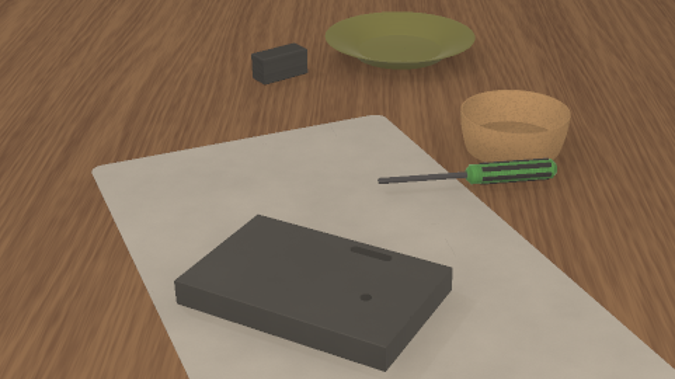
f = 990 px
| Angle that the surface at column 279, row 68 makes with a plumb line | 0° |
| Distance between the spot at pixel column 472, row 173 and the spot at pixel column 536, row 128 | 0.109 meters |
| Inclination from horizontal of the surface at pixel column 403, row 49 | 0° |
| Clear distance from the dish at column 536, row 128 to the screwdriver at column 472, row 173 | 0.009 meters |
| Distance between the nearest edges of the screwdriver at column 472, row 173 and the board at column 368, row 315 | 0.090 meters |
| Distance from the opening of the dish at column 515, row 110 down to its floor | 0.025 meters |
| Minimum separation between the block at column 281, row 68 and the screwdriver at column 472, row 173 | 0.216 meters |
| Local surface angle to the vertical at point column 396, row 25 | 64° |
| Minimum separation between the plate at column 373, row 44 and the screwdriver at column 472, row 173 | 0.191 meters |
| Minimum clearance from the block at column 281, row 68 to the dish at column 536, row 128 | 0.183 meters |
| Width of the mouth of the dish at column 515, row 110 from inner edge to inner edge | 0.081 meters |
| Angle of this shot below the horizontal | 28° |
